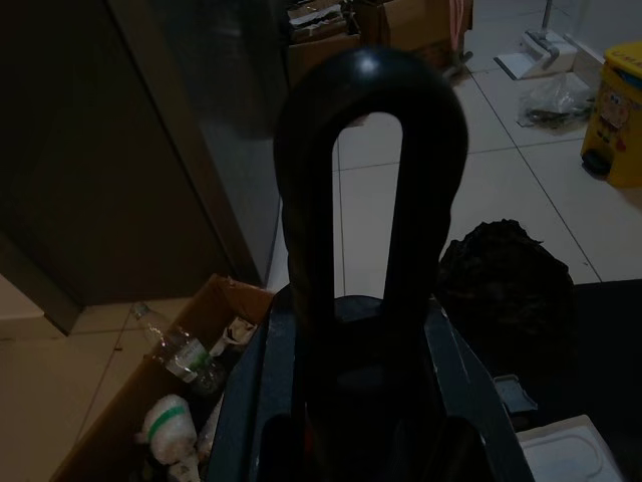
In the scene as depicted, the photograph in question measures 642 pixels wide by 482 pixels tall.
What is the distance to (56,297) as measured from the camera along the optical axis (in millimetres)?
855

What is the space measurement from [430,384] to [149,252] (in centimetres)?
79.4

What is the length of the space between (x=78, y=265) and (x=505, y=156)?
105.5 centimetres

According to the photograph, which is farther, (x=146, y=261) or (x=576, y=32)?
(x=576, y=32)

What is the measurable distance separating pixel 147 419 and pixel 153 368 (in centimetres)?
6.9

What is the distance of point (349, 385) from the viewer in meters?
0.077

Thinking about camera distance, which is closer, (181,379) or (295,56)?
(181,379)

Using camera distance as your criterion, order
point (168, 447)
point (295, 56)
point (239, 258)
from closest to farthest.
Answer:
1. point (168, 447)
2. point (239, 258)
3. point (295, 56)

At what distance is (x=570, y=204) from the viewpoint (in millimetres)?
903

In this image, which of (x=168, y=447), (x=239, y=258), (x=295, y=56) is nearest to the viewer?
(x=168, y=447)

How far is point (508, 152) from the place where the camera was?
106.7 cm

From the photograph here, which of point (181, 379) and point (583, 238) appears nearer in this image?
point (181, 379)

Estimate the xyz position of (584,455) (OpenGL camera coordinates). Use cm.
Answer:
(35.8, -29.2, -54.2)

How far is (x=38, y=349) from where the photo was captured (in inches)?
33.57

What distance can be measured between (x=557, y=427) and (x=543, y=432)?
22mm

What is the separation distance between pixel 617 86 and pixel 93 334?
48.82 inches

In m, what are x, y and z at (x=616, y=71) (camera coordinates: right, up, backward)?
(0.621, 0.358, -0.836)

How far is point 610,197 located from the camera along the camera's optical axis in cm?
89.8

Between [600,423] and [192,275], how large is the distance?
738 mm

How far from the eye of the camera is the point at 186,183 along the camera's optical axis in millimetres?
665

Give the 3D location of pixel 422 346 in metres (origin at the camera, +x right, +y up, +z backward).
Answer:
(0.019, -0.019, -0.074)

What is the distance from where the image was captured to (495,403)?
0.065 m

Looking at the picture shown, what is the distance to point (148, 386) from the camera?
0.579 m
